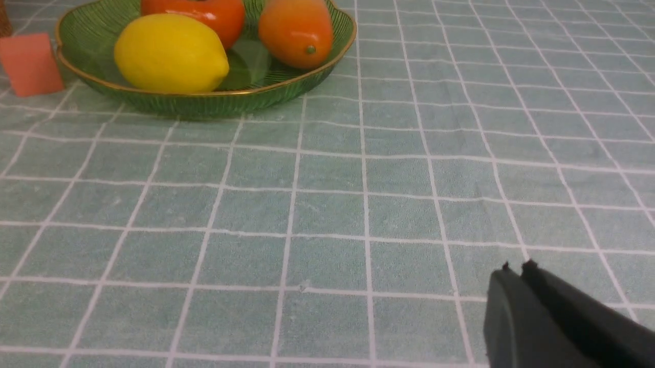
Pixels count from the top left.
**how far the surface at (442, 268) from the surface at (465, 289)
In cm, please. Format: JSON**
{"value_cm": 1.8}

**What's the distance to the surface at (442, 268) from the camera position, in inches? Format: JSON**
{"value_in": 10.6}

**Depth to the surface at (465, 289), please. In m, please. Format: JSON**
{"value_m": 0.259}

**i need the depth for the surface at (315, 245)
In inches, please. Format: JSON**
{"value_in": 10.9}

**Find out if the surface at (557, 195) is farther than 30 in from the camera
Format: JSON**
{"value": false}

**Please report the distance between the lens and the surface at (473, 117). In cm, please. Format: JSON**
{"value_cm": 38.9}

